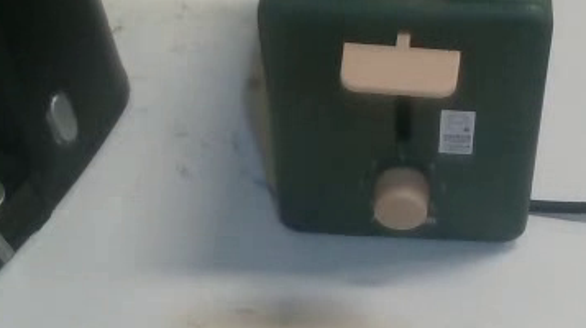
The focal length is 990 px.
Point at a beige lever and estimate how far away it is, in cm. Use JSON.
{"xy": [406, 71], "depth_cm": 41.2}
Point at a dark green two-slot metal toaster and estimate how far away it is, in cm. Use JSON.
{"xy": [406, 2], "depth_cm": 41.6}
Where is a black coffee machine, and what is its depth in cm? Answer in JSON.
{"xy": [0, 82], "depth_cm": 49.3}
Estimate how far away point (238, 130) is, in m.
0.595
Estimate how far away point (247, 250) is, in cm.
53.6
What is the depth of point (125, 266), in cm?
52.8
